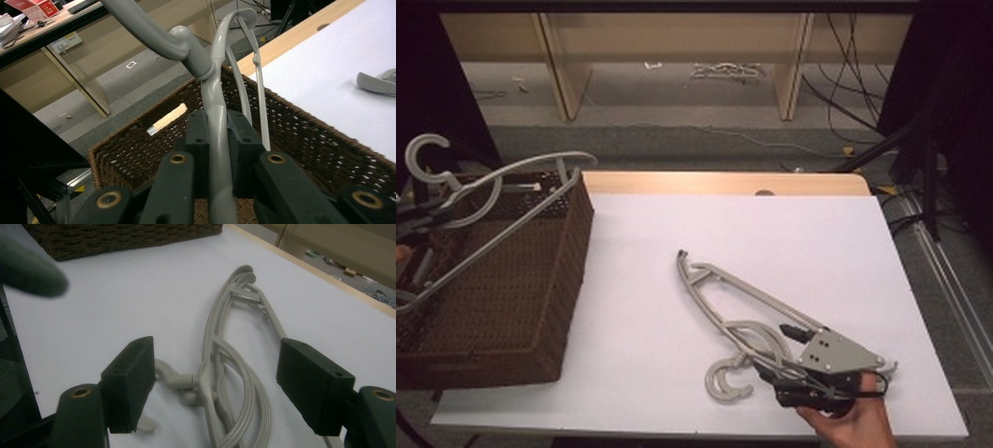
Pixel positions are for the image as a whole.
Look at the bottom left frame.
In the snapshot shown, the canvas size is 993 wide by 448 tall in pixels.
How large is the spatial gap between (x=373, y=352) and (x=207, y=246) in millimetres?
347

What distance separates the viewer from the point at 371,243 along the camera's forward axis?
1.248 metres

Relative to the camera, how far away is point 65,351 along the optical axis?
0.207 metres

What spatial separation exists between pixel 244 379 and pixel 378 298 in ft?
7.453

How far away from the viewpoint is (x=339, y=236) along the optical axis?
53.28 inches

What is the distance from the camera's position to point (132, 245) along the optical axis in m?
0.372

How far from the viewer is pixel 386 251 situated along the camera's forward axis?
1210 millimetres

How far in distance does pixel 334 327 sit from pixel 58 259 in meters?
0.435

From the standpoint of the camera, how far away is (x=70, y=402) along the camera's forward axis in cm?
5.9

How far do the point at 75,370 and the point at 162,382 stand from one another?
0.085 m

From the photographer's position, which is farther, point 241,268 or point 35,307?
point 241,268

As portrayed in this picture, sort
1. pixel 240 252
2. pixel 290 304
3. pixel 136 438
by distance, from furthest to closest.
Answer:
pixel 240 252, pixel 290 304, pixel 136 438

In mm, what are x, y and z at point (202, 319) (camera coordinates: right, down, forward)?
(7, -23, 272)

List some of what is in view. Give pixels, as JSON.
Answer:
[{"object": "stacked hangers", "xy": [224, 364]}]

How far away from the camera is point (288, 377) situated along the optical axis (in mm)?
91

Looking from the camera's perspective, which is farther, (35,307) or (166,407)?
(35,307)

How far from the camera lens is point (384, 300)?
1787 millimetres

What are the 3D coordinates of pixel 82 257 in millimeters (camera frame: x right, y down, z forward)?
(-189, -132, 332)
